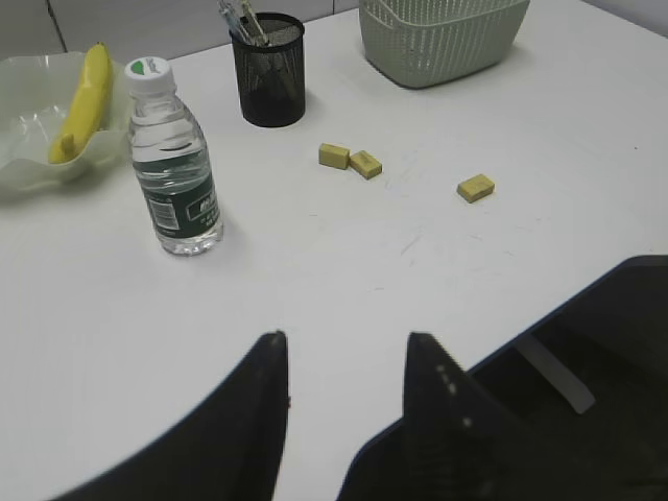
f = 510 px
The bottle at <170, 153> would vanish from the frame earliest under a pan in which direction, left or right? Right
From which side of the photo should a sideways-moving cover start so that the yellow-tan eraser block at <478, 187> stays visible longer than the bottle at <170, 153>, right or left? Left
